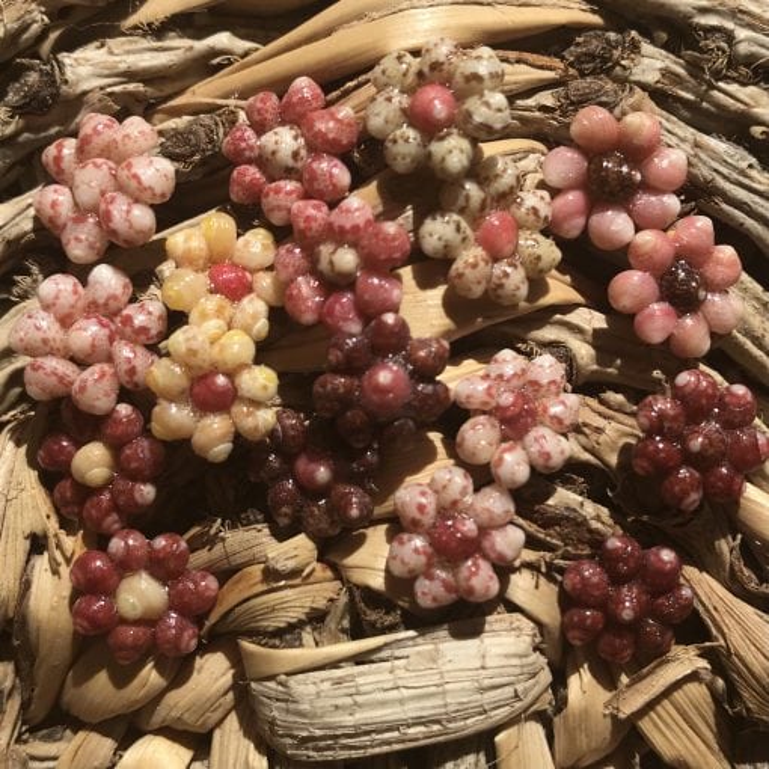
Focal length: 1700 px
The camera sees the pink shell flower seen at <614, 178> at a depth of 235mm.
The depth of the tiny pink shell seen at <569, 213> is 239mm.
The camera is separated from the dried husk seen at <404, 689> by 236mm.
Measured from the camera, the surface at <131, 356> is 234mm away.
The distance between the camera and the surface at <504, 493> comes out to 234mm.
